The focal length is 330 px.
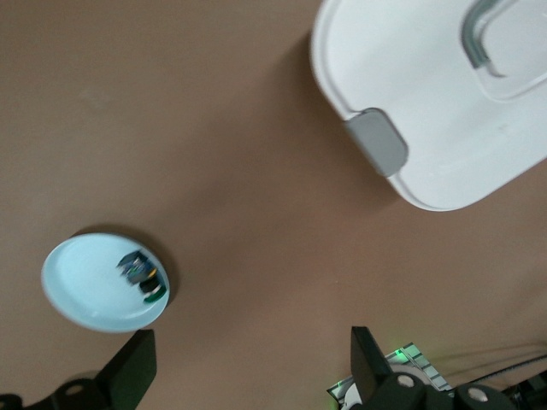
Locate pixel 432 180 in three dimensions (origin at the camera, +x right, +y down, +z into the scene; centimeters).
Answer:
(14.5, -2.6, 30.4)

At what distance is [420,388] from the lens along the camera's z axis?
100 mm

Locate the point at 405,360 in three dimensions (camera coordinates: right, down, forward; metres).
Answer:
(0.241, 0.284, 0.613)

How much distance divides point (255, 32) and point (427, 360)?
62.6 cm

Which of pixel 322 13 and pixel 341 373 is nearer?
pixel 322 13

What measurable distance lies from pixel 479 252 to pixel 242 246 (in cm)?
38.2

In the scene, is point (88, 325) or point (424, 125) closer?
point (424, 125)

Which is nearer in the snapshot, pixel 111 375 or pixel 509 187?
pixel 111 375

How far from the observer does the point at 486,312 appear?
587 mm

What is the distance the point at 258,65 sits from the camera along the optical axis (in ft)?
1.31

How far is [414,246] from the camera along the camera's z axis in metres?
0.52

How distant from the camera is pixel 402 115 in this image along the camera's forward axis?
278 mm

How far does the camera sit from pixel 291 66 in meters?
0.40

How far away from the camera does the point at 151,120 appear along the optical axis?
0.42 metres

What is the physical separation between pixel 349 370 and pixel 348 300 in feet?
0.57

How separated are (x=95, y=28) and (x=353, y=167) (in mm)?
357

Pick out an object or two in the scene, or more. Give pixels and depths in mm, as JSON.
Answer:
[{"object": "light blue plate", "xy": [81, 286], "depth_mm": 520}, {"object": "green-capped switch", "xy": [141, 272], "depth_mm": 484}]

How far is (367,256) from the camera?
1.720ft
